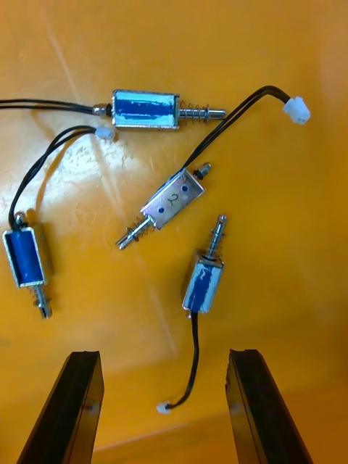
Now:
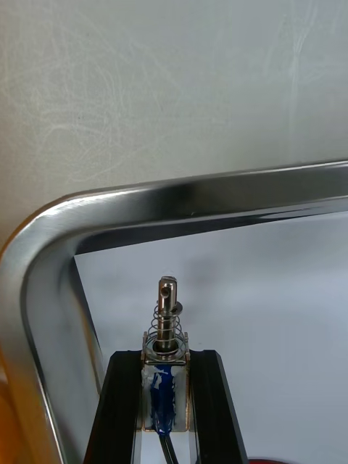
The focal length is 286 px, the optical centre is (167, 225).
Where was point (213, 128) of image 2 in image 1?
out of view
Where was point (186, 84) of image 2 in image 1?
out of view
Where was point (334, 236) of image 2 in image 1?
out of view
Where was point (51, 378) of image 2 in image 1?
out of view
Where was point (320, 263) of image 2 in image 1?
out of view
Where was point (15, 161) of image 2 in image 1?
out of view
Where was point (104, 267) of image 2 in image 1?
out of view
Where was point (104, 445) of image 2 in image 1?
on the gripper
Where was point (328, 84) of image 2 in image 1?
out of view
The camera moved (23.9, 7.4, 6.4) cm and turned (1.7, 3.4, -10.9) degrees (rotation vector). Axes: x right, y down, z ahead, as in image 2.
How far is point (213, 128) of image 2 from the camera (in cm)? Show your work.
Same point in image 1: out of view, so can't triangulate
Estimated depth: about 10.9 cm
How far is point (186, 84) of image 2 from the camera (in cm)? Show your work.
Same point in image 1: out of view, so can't triangulate
Estimated depth: about 10.5 cm
